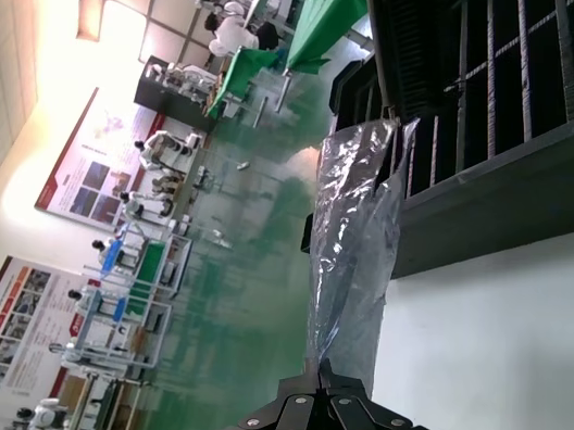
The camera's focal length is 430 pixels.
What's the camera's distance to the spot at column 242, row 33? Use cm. 554.1 cm
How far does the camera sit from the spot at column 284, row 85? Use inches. 198.4 in
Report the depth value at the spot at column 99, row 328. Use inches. 252.7 in
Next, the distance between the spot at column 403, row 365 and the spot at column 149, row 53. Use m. 8.885 m
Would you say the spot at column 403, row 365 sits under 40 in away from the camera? Yes
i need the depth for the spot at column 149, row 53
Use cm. 831.4 cm
